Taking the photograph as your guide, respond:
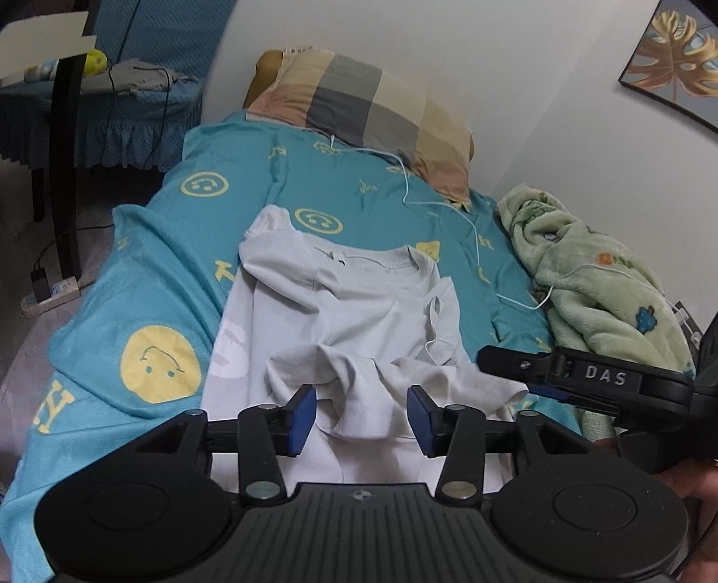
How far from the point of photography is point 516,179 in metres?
1.312

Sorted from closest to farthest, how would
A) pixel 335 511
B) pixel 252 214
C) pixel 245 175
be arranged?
pixel 335 511 → pixel 252 214 → pixel 245 175

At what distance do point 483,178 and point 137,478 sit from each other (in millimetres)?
1601

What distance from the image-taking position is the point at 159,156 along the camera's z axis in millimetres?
752

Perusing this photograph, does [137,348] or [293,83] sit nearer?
[137,348]

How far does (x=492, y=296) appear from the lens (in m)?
0.600

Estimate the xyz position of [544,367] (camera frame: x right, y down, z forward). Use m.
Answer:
(0.104, 0.029, 0.170)

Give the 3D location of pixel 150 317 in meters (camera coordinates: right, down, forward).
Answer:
(-0.186, 0.001, 0.257)

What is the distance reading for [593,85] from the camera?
0.879 meters

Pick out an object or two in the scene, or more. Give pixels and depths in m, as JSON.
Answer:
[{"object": "rumpled white T-shirt", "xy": [341, 305], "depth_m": 0.325}, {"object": "bed", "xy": [251, 180], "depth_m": 0.498}]

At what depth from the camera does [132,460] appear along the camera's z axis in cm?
6.1

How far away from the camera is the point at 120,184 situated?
0.911 meters

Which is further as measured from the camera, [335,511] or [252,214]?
[252,214]

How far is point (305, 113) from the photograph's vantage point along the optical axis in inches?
31.70

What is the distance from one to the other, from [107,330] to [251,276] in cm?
15.0

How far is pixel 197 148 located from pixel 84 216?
614 mm

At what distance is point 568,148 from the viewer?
3.388 feet

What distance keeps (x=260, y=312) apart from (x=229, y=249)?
130mm
